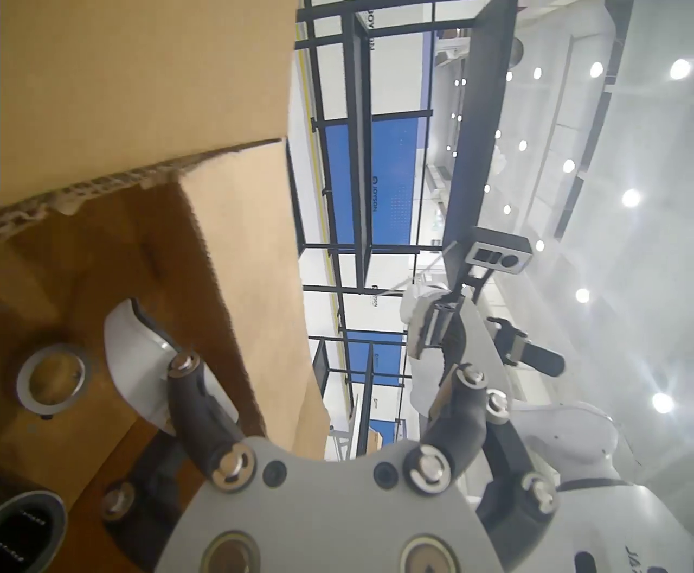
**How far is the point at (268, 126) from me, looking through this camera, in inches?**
~5.6 inches.

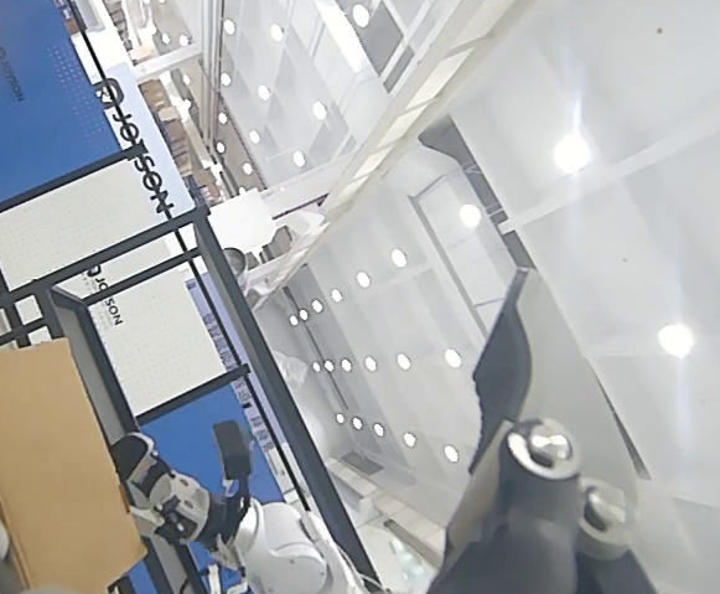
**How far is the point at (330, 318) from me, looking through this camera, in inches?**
~306.1 inches.

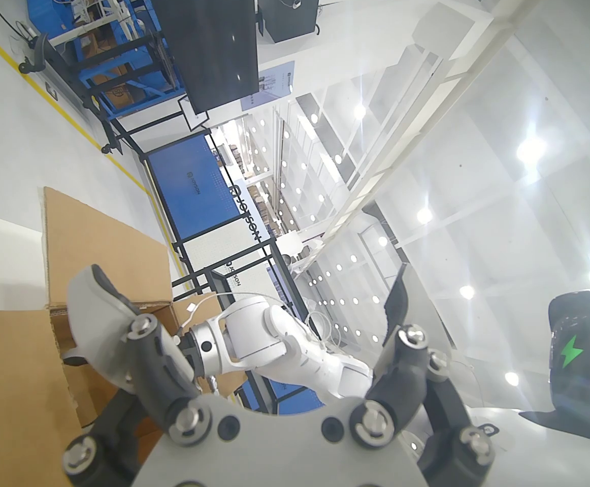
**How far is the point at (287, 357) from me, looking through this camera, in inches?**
~14.2 inches.

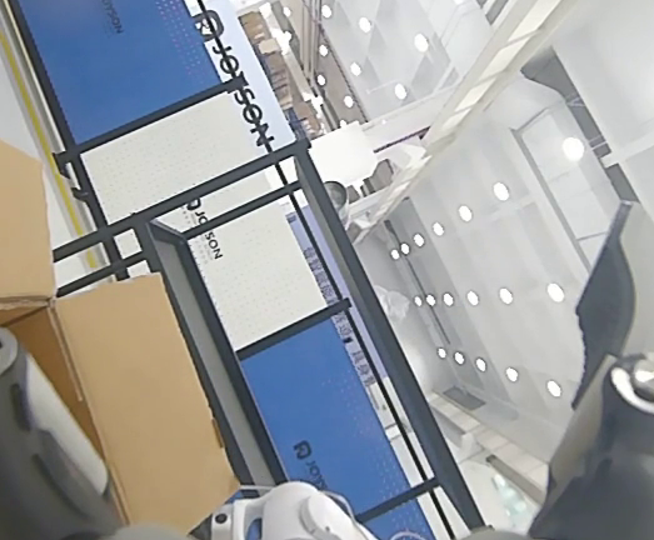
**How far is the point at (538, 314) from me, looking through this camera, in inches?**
~272.0 inches.

